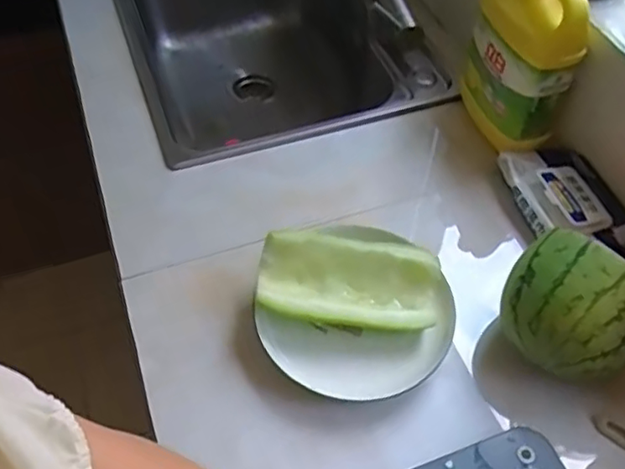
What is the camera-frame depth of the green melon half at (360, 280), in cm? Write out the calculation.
Opposite edges: (258, 267), (437, 293)
Physical size across the view ≈ 18.1 cm
Size in pixels = √((437 - 258)² + (293 - 267)²) = 181 px
Focal length ≈ 630 px
Depth = focal length · physical size / size in pixels = 630 · 18.1 / 181 = 63.0 cm
